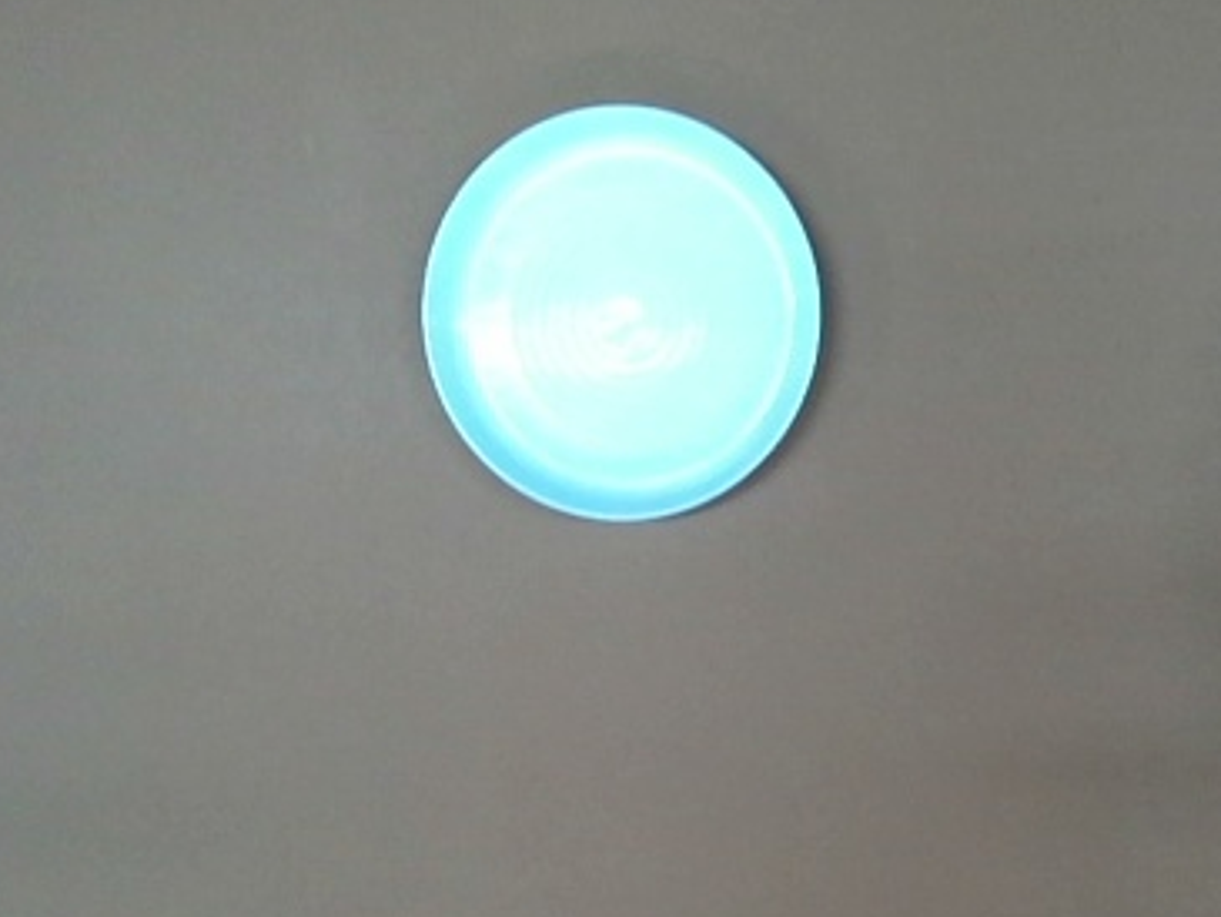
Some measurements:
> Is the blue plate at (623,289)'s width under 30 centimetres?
Yep
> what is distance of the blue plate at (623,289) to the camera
60.0 centimetres
